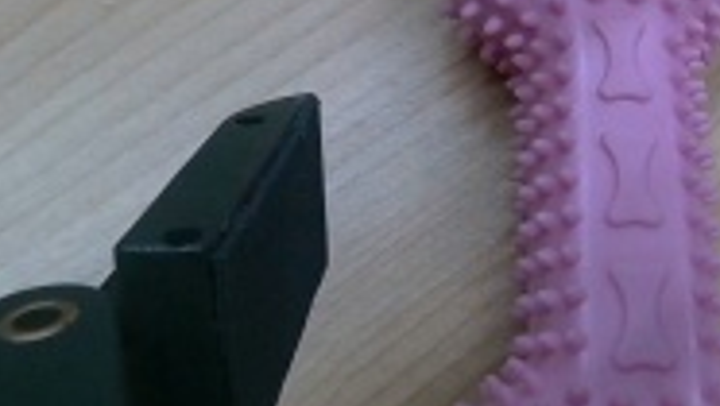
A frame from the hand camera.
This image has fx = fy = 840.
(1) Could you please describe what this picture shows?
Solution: A black gripper part is on the left and a pink toy with spiky edges and bone-shaped outlines is on the right, over a light wood-grain surface.
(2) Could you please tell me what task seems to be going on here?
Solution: Possibly reaching for an object
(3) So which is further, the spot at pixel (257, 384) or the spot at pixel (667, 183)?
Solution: Out of the spot at pixel (257, 384) and the spot at pixel (667, 183), the one further from the camera is the spot at pixel (667, 183).
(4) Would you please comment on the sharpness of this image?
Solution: Somewhat blurry and low-resolution
